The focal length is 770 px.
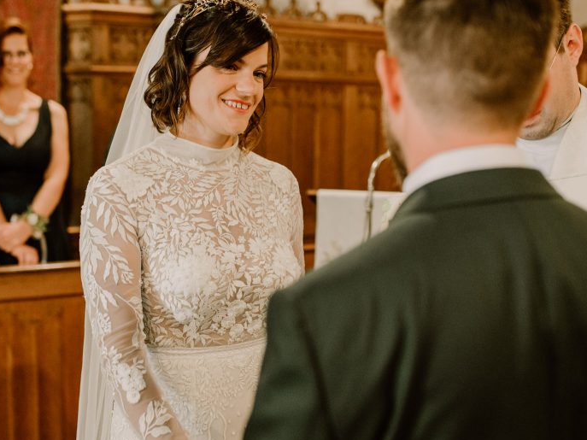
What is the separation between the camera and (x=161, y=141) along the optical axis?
211 centimetres

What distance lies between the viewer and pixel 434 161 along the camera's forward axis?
0.92 metres

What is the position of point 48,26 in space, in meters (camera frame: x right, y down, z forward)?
(-2.07, -1.63, 6.37)

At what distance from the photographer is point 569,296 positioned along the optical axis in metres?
0.89

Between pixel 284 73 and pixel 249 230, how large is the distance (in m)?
4.84

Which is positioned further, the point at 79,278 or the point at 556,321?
the point at 79,278

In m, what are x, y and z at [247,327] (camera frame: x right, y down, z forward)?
(-0.13, 0.30, 2.09)

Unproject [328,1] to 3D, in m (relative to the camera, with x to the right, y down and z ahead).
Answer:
(0.34, -2.13, 7.57)

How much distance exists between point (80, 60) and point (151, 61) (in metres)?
4.25

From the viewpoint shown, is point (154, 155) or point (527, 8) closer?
point (527, 8)

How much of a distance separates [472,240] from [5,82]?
171 inches

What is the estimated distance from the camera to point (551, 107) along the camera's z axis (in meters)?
2.24

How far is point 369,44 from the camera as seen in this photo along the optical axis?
7.19 m

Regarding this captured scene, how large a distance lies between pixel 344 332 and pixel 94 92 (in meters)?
5.80

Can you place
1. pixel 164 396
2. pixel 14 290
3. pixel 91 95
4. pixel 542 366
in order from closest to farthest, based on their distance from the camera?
pixel 542 366, pixel 164 396, pixel 14 290, pixel 91 95

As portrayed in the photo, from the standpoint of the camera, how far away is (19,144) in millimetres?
4644

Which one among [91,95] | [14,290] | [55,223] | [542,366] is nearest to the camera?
[542,366]

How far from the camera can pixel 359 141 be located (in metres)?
7.28

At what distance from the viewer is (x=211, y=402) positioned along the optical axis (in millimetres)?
2020

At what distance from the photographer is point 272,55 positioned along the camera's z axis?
7.11 ft

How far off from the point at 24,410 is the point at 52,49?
12.2ft

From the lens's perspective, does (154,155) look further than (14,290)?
No

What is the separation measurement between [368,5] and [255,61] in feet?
19.9
